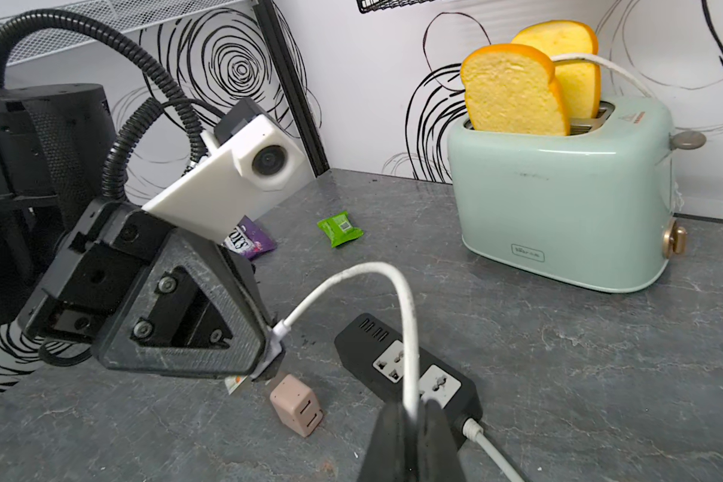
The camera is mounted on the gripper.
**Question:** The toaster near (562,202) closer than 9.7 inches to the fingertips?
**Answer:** No

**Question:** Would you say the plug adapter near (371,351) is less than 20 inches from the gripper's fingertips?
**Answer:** Yes

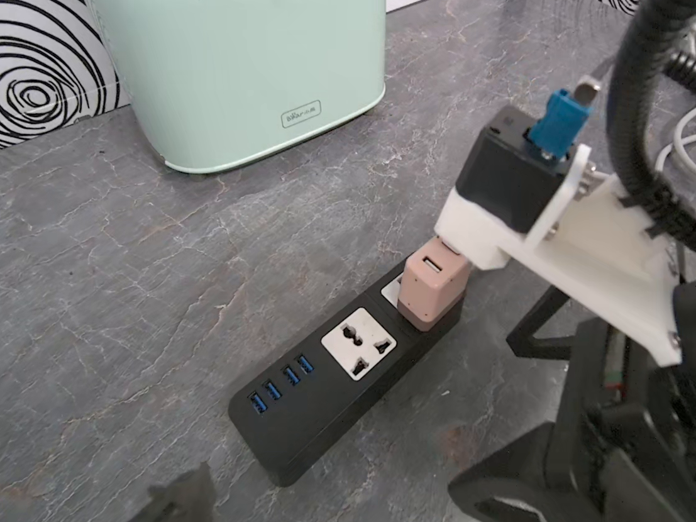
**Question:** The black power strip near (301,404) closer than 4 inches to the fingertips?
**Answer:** No

